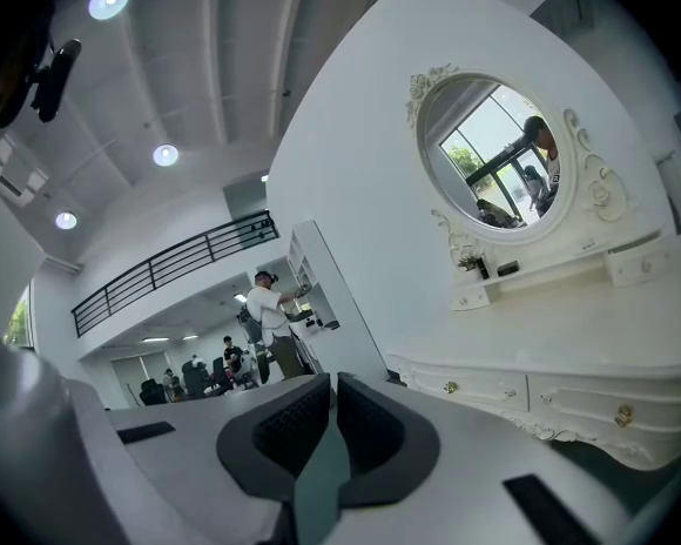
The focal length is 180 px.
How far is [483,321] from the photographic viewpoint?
45.2cm

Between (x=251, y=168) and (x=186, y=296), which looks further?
(x=251, y=168)

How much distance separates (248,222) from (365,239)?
12.752 ft

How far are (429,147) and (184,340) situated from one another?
606.7 cm

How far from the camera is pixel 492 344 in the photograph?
33.0cm

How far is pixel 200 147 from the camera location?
12.596ft

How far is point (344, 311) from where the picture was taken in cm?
172.8

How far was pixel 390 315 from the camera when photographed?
1298 millimetres

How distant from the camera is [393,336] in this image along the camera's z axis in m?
1.357

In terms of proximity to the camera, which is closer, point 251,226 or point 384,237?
point 384,237

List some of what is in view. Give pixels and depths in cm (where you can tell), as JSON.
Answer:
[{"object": "drawer fronts", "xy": [483, 390], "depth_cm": 30.7}, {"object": "table", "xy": [594, 334]}]

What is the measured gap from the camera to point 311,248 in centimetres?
181.7

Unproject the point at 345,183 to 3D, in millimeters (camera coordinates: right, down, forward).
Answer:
(39, -619, 1173)

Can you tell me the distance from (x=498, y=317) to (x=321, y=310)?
6.760 ft

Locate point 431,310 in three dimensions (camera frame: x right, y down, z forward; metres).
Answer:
(0.507, 0.207, 0.911)

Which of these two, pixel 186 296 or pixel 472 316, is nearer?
pixel 472 316

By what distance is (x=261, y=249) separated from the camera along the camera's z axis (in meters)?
3.685

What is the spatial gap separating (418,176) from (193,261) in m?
4.372
